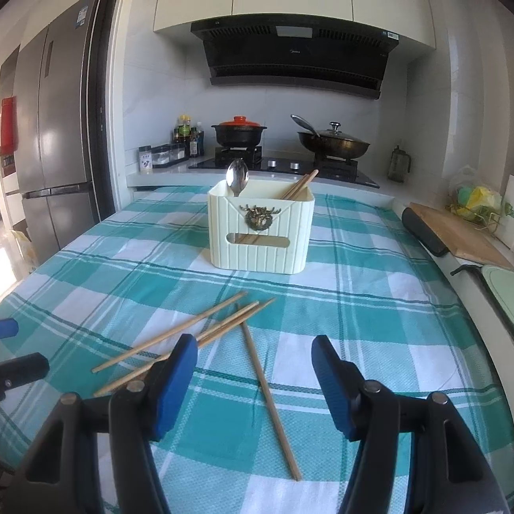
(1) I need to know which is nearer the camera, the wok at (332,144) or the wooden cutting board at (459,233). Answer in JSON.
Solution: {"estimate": "wooden cutting board"}
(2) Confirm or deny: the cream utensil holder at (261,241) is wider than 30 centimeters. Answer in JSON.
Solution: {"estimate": false}
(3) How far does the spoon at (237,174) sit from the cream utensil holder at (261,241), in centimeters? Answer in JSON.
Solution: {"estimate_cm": 14.7}
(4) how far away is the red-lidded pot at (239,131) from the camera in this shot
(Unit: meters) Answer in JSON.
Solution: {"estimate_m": 0.901}
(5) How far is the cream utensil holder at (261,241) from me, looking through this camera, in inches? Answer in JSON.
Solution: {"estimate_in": 14.5}
